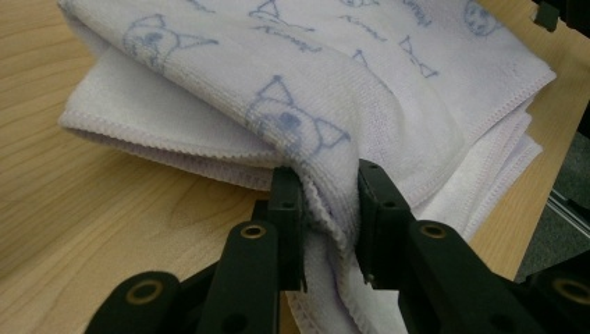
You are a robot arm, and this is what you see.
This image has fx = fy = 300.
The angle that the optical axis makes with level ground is 59°.
